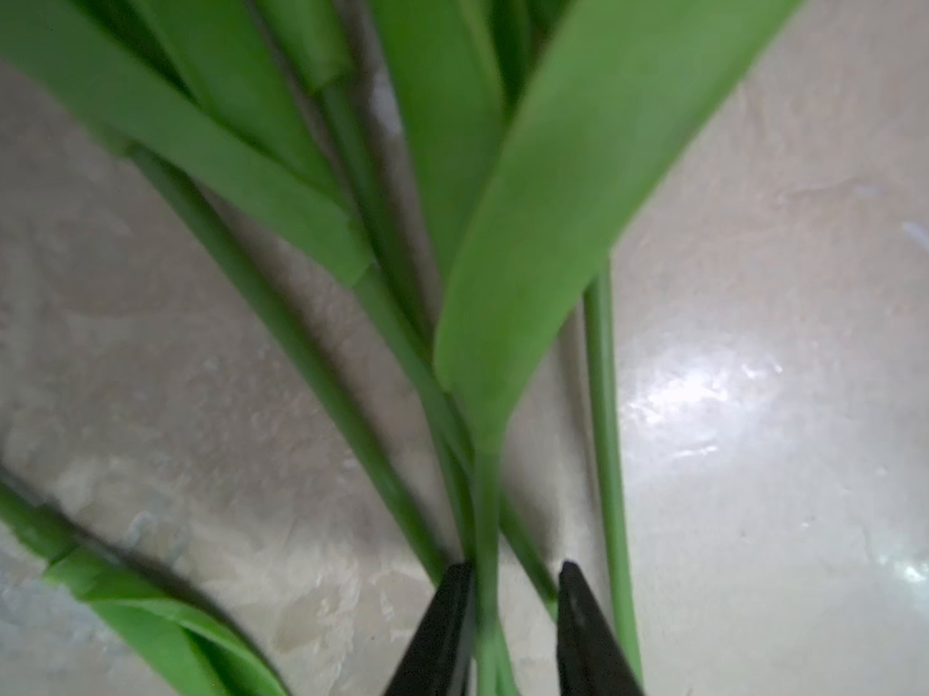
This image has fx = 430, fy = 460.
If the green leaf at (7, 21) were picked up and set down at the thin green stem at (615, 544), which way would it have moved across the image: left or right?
Right.

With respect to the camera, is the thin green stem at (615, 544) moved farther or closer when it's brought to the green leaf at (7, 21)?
Closer.

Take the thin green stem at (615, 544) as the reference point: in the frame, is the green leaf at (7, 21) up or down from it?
Up.

